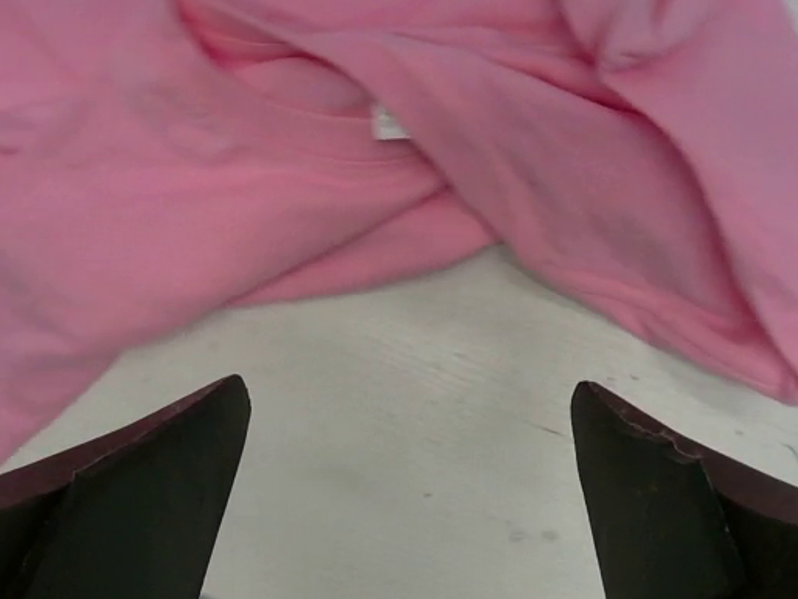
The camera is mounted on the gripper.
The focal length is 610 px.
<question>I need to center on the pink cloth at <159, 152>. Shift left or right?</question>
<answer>Left.</answer>
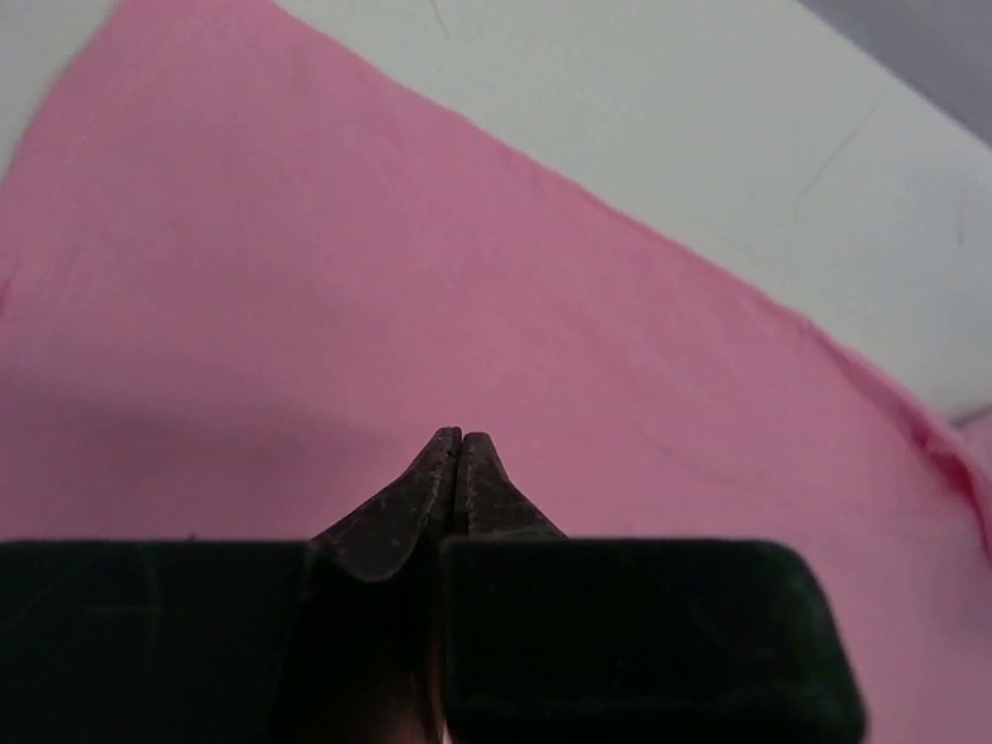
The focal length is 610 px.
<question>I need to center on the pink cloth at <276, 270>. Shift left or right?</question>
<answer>Left.</answer>
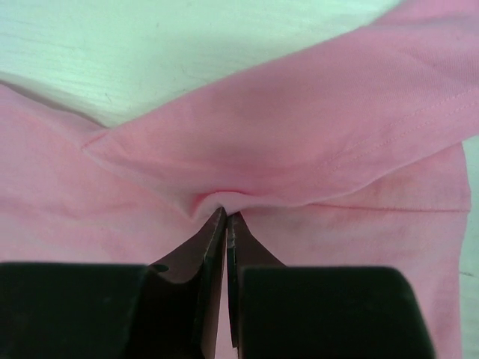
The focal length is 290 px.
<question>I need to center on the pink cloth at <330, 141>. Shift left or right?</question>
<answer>Right.</answer>
